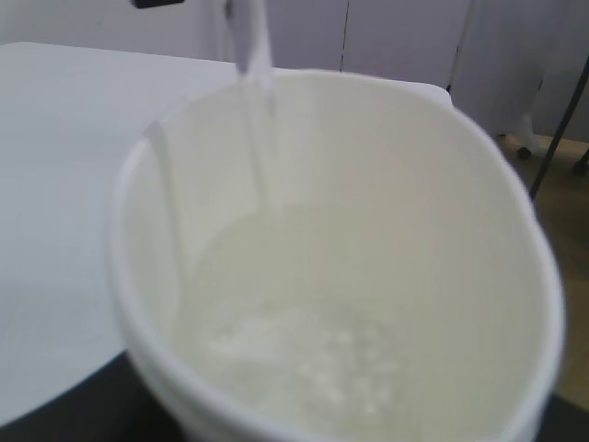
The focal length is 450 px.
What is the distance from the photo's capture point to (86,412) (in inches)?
2.67

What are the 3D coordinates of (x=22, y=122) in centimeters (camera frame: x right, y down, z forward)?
(-26.1, -8.1, 43.9)

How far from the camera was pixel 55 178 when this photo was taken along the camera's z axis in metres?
0.367

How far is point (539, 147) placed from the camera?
1.939 meters

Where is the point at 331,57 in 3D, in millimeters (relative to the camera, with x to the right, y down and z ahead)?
(133, -532, 1627)

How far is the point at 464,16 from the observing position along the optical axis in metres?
1.562

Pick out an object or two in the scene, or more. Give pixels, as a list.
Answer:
- stream (250,55)

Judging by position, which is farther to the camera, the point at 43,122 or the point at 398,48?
the point at 398,48

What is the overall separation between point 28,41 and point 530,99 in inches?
70.57

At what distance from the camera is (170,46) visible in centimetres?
104.6

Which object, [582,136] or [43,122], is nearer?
[43,122]

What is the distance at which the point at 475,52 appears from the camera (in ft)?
5.479

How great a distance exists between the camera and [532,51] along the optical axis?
66.76 inches

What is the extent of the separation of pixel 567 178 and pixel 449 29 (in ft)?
2.712

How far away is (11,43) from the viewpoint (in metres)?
0.612

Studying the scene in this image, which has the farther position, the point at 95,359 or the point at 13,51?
the point at 13,51

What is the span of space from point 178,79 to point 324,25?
1.145 meters

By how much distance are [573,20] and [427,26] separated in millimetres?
549
